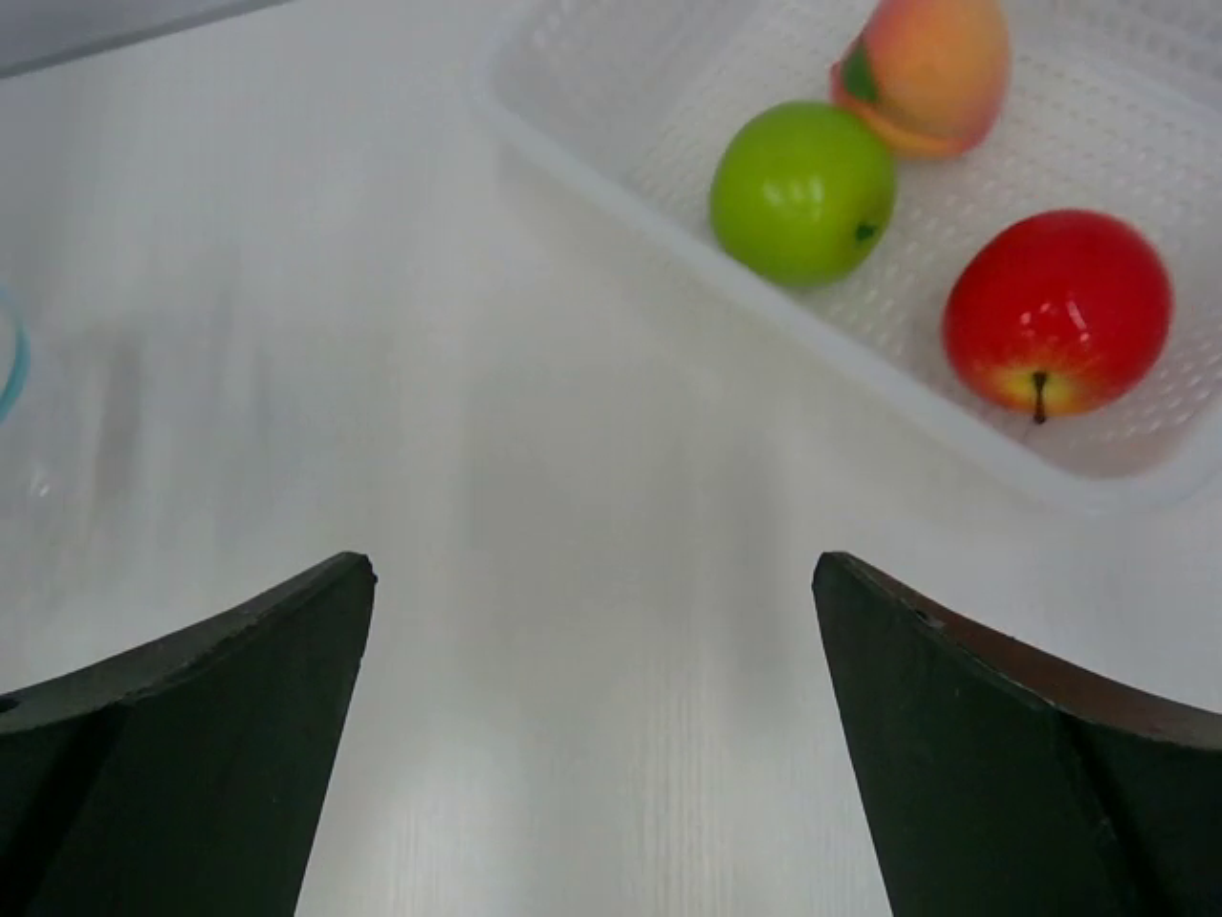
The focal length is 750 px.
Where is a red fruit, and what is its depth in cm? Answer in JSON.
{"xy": [1058, 314], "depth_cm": 27.1}
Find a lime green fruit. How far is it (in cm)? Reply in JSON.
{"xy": [804, 182], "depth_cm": 31.4}
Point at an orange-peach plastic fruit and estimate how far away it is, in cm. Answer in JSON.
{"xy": [923, 75], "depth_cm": 31.8}
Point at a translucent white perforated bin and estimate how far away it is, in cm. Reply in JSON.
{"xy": [625, 96], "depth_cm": 40.9}
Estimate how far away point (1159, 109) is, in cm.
35.3
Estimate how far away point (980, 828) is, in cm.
8.6
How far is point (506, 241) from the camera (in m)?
0.445
